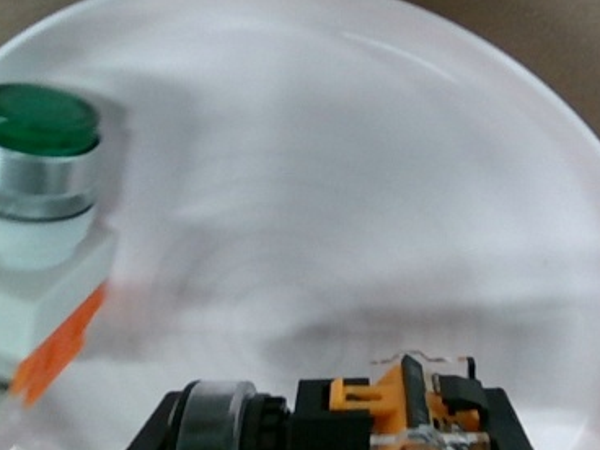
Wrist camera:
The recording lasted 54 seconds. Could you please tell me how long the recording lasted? The recording lasted 54 seconds.
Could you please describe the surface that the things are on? They are on a smooth, white, round dish.
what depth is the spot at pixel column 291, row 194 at Approximately 0.153 m
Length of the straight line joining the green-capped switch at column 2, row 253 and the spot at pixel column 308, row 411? Approximately 0.071 m
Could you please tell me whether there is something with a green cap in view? Yes, there is.
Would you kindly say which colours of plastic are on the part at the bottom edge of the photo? Black and orange
